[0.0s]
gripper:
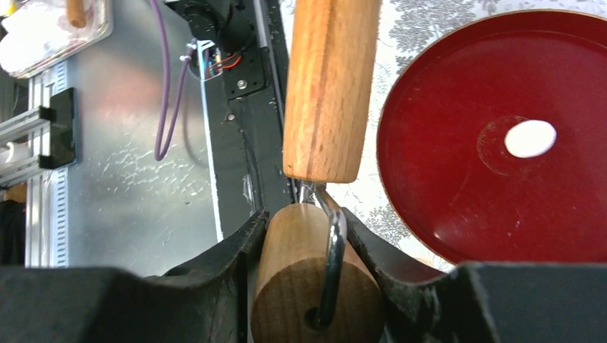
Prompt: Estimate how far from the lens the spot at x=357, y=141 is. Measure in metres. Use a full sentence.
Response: The spot at x=357, y=141 sits 0.091 meters from the camera.

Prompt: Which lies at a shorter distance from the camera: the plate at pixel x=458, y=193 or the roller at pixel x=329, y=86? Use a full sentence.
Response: Between the plate at pixel x=458, y=193 and the roller at pixel x=329, y=86, the one closer to the camera is the roller.

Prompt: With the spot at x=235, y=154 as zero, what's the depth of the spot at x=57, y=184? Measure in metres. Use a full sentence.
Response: Seen from the camera, the spot at x=57, y=184 lies further off than the spot at x=235, y=154 by about 0.138 meters.

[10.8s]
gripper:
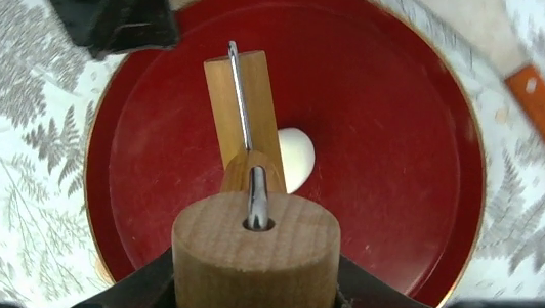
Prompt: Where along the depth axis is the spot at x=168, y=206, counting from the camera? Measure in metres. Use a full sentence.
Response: In camera coordinates, the spot at x=168, y=206 has a depth of 0.361 meters.

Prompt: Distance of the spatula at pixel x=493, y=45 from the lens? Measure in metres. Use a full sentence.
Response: Looking through the camera, the spatula at pixel x=493, y=45 is about 0.344 meters away.

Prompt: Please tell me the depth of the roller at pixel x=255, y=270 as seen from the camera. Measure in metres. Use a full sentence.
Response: Measured from the camera, the roller at pixel x=255, y=270 is 0.074 meters away.

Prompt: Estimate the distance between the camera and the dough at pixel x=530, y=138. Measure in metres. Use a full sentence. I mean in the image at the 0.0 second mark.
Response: From the lens, the dough at pixel x=530, y=138 is about 0.322 meters away.

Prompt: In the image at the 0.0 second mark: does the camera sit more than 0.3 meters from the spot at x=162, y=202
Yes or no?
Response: Yes

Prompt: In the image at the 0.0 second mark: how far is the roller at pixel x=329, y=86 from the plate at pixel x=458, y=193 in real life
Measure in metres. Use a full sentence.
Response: The 3D distance between the plate at pixel x=458, y=193 and the roller at pixel x=329, y=86 comes to 0.330 meters.

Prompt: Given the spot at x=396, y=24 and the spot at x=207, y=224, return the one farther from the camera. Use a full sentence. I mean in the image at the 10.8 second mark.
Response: Between the spot at x=396, y=24 and the spot at x=207, y=224, the one lying at greater depth is the spot at x=396, y=24.

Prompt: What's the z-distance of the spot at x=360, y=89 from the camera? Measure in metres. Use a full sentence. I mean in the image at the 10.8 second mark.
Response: The camera is separated from the spot at x=360, y=89 by 0.349 meters.

